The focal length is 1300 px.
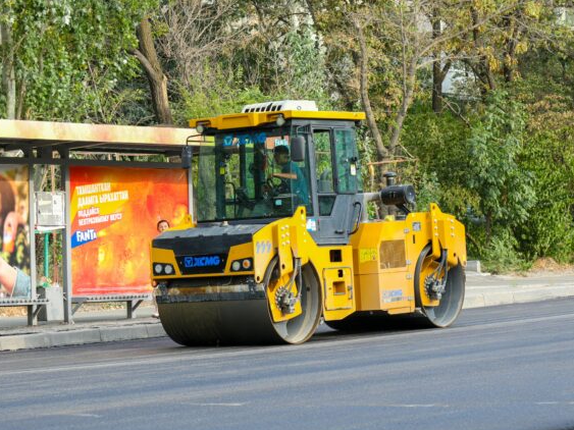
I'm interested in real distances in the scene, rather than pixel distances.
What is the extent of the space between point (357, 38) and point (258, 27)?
7.36m

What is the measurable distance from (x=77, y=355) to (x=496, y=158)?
65.2 ft

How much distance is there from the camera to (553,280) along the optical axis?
30.3 metres

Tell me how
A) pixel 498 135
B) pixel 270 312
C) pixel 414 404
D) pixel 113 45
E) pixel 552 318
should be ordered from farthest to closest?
pixel 498 135 > pixel 113 45 > pixel 552 318 > pixel 270 312 > pixel 414 404

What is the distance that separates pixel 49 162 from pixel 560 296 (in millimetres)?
10947

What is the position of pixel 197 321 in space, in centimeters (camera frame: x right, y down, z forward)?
(-113, 134, 1629)

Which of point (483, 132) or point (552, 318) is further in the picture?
point (483, 132)

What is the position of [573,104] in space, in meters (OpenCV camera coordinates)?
(9.02, -3.48, 40.94)

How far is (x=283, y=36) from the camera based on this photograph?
38145 mm

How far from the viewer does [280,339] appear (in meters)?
16.2

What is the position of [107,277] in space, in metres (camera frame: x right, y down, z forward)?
(-3.03, 1.06, 21.93)

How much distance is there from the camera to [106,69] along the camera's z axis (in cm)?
3454

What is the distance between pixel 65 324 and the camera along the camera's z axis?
2108cm

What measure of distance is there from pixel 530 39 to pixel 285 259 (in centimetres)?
2364

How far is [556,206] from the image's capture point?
117ft

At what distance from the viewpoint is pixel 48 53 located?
28.5 meters

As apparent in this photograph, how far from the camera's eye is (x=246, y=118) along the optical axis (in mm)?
17091

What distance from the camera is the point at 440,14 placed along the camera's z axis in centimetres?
3458

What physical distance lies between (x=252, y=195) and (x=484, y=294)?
9.29 meters

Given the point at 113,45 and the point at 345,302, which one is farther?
the point at 113,45

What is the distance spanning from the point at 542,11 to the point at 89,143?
20005 millimetres

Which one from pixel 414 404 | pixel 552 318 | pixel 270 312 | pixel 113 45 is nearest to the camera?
pixel 414 404

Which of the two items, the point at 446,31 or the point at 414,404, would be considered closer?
the point at 414,404
